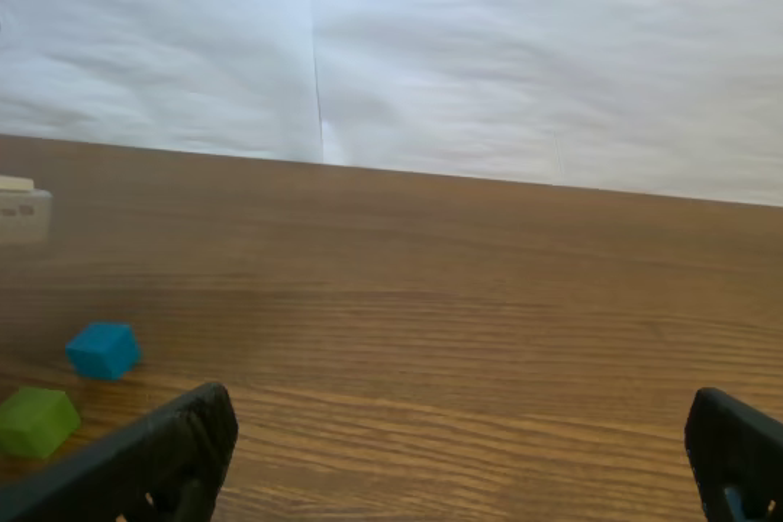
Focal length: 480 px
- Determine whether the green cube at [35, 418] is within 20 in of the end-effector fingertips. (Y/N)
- Y
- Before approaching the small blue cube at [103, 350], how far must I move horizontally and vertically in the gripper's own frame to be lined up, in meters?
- 0.228 m to the left, 0.115 m down
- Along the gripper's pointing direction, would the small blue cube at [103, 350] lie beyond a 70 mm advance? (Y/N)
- Y
